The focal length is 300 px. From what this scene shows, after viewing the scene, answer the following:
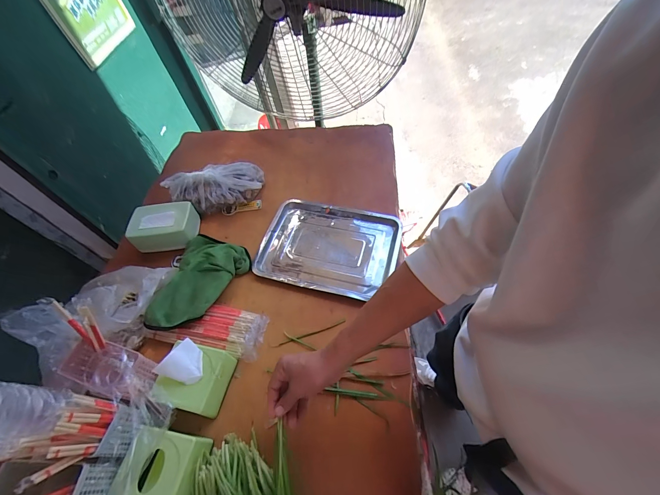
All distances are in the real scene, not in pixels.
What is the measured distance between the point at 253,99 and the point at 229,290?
0.797 meters

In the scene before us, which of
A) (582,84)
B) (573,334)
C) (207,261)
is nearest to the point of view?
(582,84)

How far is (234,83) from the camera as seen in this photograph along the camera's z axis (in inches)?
41.49

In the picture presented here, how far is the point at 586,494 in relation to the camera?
27.4cm

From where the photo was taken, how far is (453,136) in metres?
2.065

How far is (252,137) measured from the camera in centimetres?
106.3

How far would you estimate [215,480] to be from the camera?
1.485 feet

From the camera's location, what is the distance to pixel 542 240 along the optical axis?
0.269 metres

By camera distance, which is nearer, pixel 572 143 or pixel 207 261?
pixel 572 143

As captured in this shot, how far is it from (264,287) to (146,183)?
30.65 inches

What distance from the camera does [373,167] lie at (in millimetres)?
967

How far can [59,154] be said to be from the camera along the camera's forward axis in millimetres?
859

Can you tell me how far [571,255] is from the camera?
0.255 m

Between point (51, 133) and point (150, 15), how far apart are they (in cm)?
71.5

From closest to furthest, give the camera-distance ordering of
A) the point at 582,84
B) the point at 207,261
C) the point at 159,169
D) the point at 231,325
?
the point at 582,84 < the point at 231,325 < the point at 207,261 < the point at 159,169

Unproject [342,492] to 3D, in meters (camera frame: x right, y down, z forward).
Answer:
(0.021, 0.414, 0.513)

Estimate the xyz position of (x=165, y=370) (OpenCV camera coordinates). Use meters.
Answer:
(-0.297, 0.222, 0.546)

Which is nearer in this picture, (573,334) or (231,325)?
(573,334)

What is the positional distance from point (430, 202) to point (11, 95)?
1.702 meters

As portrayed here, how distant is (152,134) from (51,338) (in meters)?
0.912

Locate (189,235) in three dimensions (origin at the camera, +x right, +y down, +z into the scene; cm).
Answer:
(-36.4, -3.2, 78.5)

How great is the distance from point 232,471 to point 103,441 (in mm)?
195

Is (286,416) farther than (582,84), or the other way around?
(286,416)
